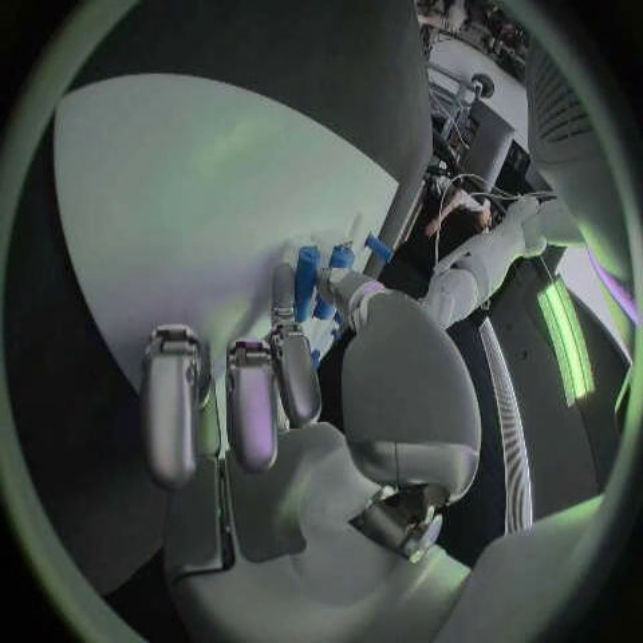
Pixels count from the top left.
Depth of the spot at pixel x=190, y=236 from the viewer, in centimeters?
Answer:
About 6.3 cm
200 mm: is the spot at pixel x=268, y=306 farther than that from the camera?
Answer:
No
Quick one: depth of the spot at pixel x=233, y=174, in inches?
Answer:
About 2.5 in
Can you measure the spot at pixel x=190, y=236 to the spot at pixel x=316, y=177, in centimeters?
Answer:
About 8.5 cm
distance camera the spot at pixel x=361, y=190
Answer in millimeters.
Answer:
About 168 mm
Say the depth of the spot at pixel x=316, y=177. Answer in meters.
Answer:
About 0.107 m
